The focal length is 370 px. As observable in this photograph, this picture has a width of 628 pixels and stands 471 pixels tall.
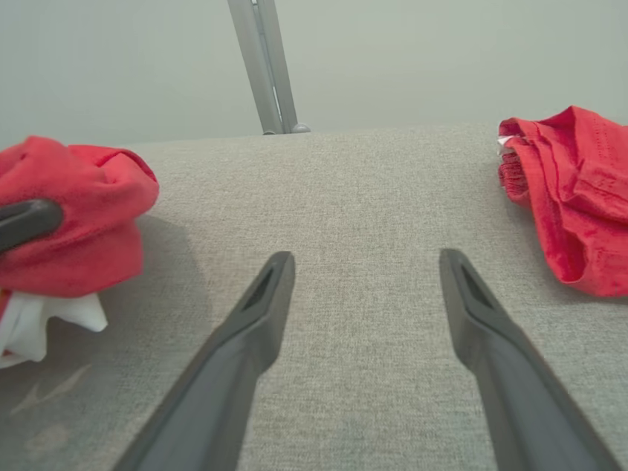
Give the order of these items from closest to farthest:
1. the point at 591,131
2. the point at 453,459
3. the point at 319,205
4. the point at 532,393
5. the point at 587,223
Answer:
1. the point at 532,393
2. the point at 453,459
3. the point at 587,223
4. the point at 591,131
5. the point at 319,205

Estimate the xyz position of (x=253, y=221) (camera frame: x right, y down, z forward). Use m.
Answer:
(-0.042, -0.010, 0.265)

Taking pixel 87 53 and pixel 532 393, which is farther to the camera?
pixel 87 53

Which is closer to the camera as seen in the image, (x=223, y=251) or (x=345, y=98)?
(x=223, y=251)

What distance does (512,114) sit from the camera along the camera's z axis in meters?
0.658

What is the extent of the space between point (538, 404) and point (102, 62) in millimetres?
853

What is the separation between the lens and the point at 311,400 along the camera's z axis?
0.162 meters

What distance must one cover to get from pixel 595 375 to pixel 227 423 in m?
0.165

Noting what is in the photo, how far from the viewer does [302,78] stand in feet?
2.246

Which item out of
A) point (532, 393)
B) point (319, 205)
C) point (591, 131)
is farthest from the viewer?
point (319, 205)

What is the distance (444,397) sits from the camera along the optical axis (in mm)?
153

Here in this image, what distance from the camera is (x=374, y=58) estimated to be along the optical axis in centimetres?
64.0

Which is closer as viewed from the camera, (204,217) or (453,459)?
(453,459)

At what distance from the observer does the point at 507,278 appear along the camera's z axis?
0.193 meters

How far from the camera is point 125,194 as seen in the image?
0.156m

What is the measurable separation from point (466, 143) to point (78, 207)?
0.302 metres

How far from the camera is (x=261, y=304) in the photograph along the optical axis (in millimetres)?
87

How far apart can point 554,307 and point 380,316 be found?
3.55 inches

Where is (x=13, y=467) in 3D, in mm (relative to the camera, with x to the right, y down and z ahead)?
(-128, 99, 163)

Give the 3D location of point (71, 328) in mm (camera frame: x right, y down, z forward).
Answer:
(-133, 51, 213)

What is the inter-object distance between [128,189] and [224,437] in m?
0.123

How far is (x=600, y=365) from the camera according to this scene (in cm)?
15.2

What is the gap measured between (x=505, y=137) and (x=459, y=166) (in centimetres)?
4.9
